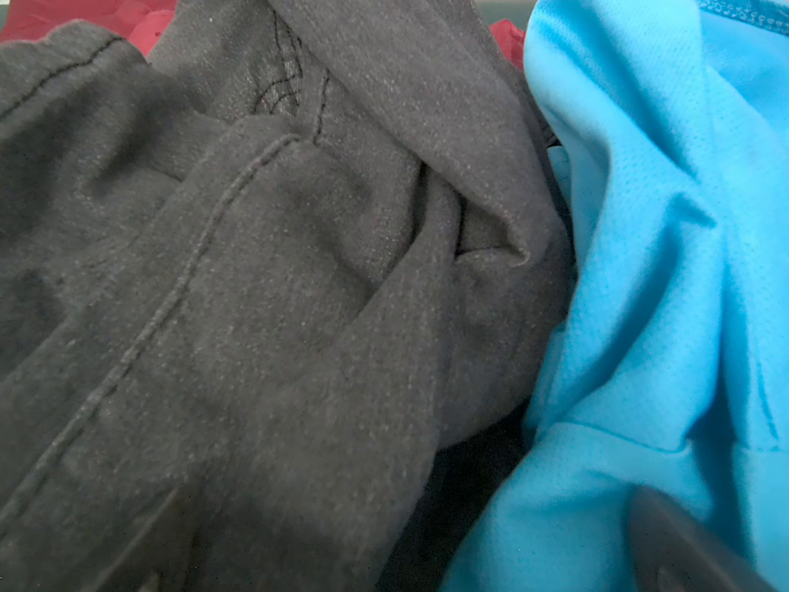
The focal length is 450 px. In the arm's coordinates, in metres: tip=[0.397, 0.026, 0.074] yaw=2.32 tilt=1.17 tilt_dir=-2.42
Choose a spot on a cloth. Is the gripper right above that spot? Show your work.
Cloth: pixel (783, 372)
Where the gripper would land: (383, 516)
Gap right in the image ≈ 0.079 m
Gap up in the image ≈ 0.018 m
Image right, in the arm's axes = (cos(yaw), sin(yaw)) = (cos(2.32), sin(2.32)) = (-0.681, 0.732)
Image up, in the arm's axes = (-sin(yaw), cos(yaw)) = (-0.732, -0.681)
Move = gap right × image right + gap up × image up = 0.079 × (-0.681, 0.732) + 0.018 × (-0.732, -0.681) = (-0.067, 0.046) m
New position = tip + move = (0.397, 0.026) + (-0.067, 0.046) = (0.330, 0.072) m
Length of the move = √((-0.067)² + 0.046²) = 0.081 m
Lined up (within 0.02 m)? 0.081 ≥ 0.02, so no
